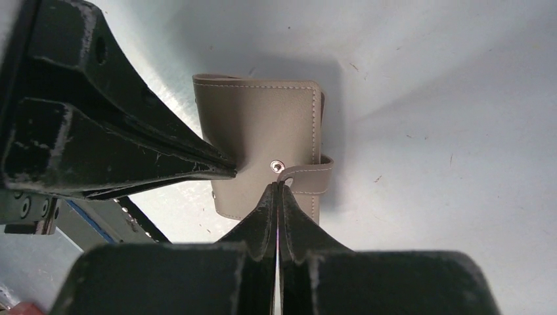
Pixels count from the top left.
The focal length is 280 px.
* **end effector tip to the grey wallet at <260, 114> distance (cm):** 4
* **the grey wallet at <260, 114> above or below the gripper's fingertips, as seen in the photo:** above
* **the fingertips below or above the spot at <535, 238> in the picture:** above
